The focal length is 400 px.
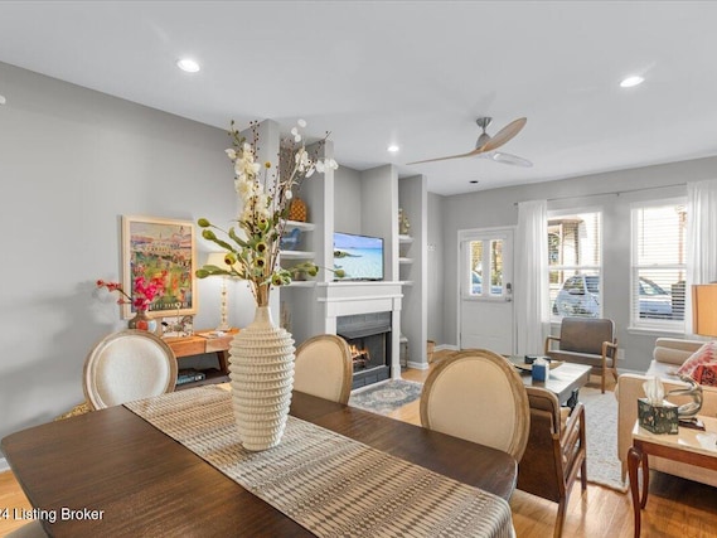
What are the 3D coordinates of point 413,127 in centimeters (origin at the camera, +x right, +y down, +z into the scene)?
(53, -134, 376)

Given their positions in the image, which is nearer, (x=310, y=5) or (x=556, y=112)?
(x=310, y=5)

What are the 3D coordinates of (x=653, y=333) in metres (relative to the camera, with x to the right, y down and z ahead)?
(3.68, 0.80, 4.89)

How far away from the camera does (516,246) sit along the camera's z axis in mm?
5997

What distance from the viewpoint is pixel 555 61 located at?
101 inches

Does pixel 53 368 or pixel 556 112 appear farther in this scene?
pixel 556 112

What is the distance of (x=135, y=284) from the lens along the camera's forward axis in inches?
127

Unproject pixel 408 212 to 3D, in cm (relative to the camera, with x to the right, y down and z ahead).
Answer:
(73, -81, 567)

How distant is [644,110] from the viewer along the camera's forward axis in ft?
10.9

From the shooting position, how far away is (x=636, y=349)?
501cm

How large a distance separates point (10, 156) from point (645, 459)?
4337mm

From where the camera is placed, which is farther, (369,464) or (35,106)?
(35,106)

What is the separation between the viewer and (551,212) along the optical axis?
5.73 metres

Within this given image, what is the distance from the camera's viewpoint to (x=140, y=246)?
3.29 metres

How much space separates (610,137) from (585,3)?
243cm

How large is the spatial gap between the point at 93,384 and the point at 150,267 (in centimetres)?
172

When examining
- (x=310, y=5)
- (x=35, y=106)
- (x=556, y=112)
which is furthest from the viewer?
(x=556, y=112)

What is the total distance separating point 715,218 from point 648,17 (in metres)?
3.44

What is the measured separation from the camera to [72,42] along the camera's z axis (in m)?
2.44

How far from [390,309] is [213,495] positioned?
13.2 feet

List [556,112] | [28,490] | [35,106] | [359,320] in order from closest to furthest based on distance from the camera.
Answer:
[28,490], [35,106], [556,112], [359,320]

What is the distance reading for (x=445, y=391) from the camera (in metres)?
1.49

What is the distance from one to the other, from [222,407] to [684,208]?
562 cm
